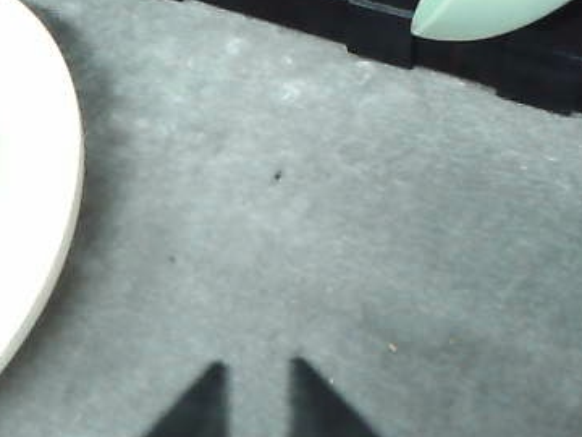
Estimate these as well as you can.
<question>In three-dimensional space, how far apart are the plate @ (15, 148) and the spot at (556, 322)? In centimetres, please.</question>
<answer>It's about 18.6 centimetres.</answer>
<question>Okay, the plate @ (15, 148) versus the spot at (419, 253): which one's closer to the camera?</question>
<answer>The spot at (419, 253) is closer to the camera.</answer>
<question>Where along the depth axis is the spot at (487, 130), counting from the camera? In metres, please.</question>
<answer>Roughly 0.228 metres from the viewpoint.</answer>
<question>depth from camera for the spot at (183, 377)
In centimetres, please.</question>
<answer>Around 21.2 centimetres.</answer>
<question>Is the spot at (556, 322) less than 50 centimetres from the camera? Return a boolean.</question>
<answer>True</answer>
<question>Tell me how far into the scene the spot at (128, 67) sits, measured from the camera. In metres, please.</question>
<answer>It's roughly 0.264 metres from the lens.</answer>
